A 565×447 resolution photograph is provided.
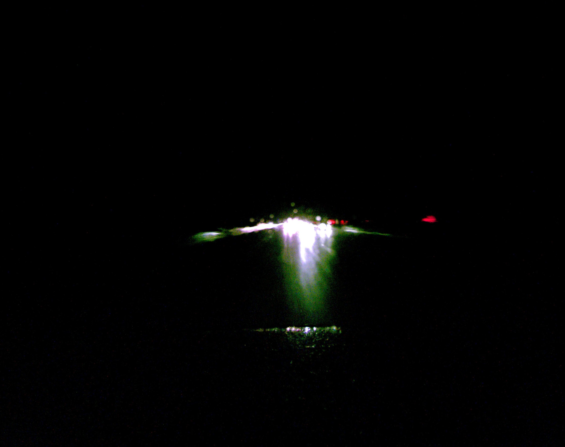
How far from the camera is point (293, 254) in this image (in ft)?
34.0

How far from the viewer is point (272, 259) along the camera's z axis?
30.5 ft

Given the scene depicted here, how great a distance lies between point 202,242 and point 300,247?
6.43 m

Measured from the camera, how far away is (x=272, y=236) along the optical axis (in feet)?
80.0

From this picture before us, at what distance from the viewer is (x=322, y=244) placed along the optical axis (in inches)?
576

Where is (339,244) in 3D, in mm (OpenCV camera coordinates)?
(3930, 1349, 13876)

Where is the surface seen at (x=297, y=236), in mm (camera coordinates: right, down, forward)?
(1634, 1265, 22815)

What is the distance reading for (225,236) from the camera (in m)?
17.9

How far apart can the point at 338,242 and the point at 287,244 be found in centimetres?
402

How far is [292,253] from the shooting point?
35.1 ft

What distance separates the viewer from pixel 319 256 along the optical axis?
9653mm

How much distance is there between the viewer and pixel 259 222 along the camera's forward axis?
46.4 metres

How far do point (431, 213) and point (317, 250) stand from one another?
5555cm

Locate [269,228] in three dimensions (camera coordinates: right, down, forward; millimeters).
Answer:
(-3810, 747, 51702)

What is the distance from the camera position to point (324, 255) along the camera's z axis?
32.4ft

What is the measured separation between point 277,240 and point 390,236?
11508 mm
